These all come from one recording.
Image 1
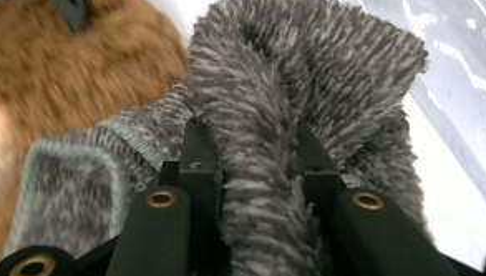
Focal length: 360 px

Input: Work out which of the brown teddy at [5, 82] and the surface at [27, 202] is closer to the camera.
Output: The surface at [27, 202].
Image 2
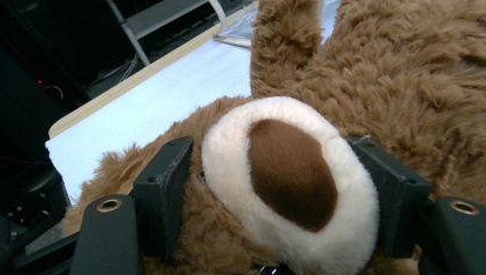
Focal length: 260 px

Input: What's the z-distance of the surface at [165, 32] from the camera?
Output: 210.0 centimetres.
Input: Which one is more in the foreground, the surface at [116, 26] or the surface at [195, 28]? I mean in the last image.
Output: The surface at [116, 26].
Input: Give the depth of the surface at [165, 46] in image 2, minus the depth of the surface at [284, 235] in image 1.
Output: 205.3 centimetres.
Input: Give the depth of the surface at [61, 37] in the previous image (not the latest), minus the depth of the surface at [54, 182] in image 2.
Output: -121.9 centimetres.
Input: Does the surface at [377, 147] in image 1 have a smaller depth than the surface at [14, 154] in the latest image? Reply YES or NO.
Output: YES.
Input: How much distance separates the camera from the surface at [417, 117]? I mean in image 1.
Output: 24.6 centimetres.
